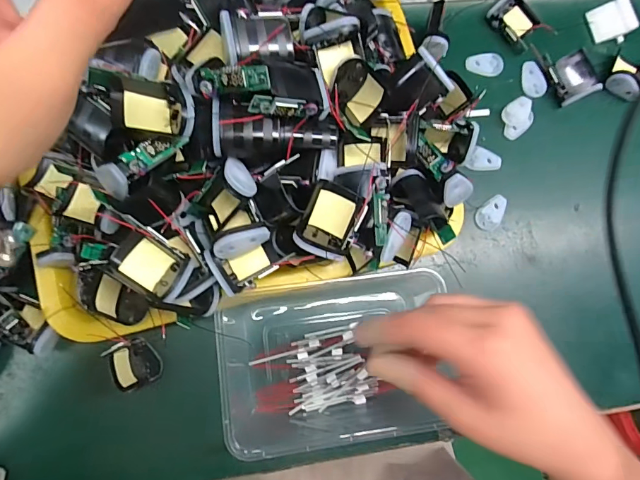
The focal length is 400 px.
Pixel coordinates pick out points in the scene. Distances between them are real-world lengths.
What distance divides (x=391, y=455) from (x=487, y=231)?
24.4 centimetres

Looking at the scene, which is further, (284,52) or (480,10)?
(480,10)

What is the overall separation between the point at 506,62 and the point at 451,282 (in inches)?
8.76

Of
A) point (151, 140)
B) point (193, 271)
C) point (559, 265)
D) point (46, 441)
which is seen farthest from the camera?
point (559, 265)

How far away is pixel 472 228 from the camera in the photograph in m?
0.357

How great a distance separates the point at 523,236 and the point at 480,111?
122mm

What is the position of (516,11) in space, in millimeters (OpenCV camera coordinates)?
(192, -223, 385)

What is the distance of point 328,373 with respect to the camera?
31.7 cm

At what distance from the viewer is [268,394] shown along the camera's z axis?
0.315 metres

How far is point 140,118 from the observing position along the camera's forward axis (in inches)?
9.13

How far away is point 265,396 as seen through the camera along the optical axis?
31.4 centimetres

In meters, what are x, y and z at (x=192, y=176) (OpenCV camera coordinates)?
(-0.084, -0.042, 0.261)

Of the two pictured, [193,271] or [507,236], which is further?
[507,236]

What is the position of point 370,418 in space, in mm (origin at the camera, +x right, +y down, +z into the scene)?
(41, 144, 317)

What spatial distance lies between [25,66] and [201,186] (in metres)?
0.151

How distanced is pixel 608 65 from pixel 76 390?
0.559m

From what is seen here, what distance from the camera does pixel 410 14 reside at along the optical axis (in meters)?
0.374

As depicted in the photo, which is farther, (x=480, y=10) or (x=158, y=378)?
(x=480, y=10)

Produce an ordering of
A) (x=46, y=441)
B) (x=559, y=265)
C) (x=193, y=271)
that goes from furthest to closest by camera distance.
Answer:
1. (x=559, y=265)
2. (x=46, y=441)
3. (x=193, y=271)

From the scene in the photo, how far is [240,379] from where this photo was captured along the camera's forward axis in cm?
32.0

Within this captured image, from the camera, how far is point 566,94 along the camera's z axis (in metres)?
0.369

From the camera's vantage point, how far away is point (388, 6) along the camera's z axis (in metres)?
0.345

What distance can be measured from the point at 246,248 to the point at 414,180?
4.85 inches
